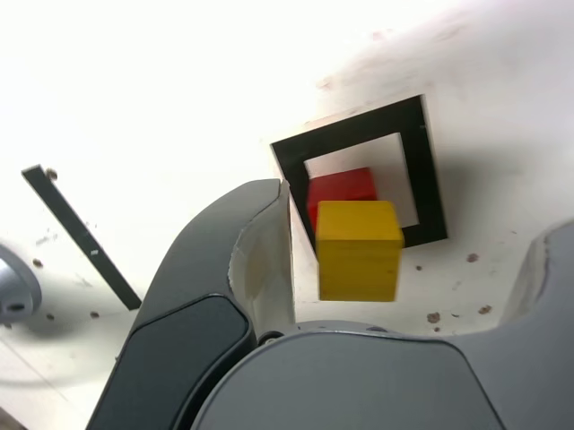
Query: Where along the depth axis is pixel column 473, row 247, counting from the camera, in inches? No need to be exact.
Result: About 10 inches.
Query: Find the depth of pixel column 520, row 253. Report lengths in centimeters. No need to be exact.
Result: About 25 centimeters.
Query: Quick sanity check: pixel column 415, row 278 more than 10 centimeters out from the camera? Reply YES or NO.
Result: YES.
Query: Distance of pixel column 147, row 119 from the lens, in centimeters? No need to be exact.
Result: About 23 centimeters.
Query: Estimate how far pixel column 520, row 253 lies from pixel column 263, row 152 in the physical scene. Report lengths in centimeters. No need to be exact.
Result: About 20 centimeters.
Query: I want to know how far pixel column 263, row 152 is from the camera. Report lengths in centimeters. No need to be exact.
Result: About 23 centimeters.
